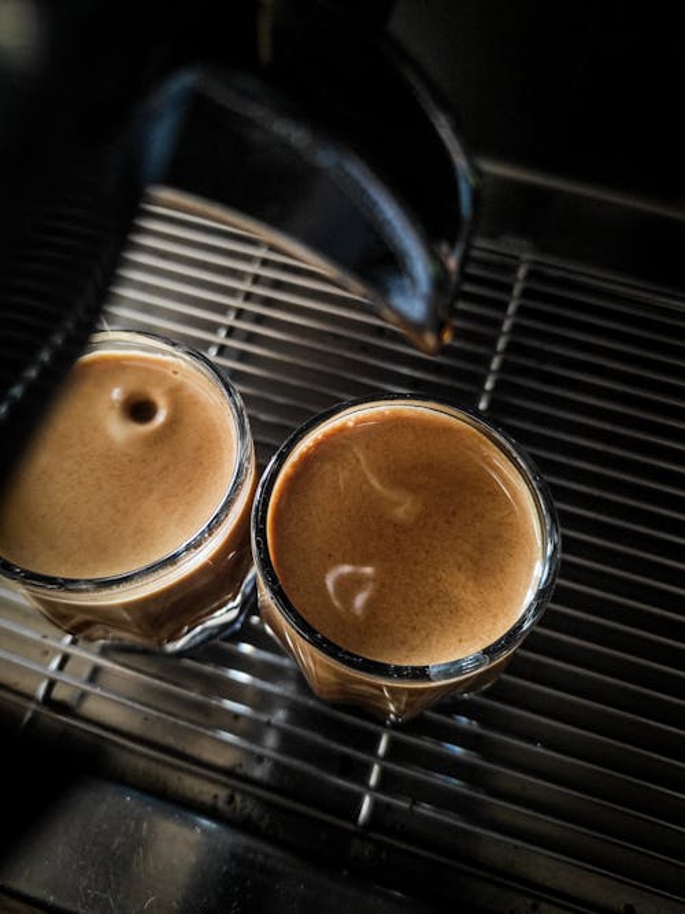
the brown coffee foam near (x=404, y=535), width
about 2.5 in
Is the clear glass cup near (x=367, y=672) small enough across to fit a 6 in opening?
yes
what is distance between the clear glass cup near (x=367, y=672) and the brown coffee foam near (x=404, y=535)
about 1.6 in
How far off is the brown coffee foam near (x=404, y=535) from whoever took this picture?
about 11.3 in
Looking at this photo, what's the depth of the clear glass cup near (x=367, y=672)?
about 10.2 in
